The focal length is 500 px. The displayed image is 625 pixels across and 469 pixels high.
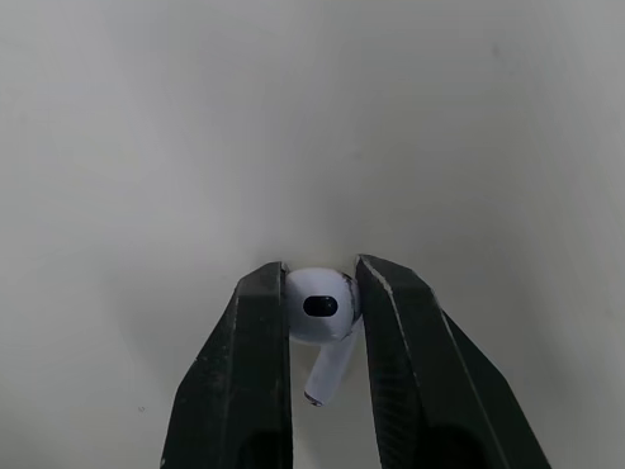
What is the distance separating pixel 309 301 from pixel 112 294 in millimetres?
43

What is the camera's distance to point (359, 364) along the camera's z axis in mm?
106

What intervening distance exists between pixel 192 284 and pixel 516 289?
0.07 metres

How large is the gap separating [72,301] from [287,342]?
56 mm

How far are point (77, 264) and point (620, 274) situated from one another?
0.370 ft

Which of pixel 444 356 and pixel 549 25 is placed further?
pixel 549 25

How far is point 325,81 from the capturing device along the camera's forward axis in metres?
0.09

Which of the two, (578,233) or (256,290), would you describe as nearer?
(256,290)

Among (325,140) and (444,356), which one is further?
(325,140)

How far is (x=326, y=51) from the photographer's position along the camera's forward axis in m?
0.09

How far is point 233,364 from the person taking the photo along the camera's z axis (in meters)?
0.07

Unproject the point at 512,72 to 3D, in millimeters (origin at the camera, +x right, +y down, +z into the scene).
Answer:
(37, -30, 92)

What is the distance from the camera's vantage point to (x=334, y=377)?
0.342 ft

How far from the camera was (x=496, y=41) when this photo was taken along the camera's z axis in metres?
0.09

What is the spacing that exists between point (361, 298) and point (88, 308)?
5.8 cm

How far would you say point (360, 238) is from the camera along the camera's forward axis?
4.00 inches

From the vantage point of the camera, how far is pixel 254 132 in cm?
9.3

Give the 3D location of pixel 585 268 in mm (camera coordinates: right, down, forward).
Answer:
(56, 7, 105)

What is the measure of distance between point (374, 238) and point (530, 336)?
0.04 m

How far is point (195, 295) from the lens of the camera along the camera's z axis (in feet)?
0.34

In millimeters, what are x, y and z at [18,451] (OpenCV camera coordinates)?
(-71, 52, 116)
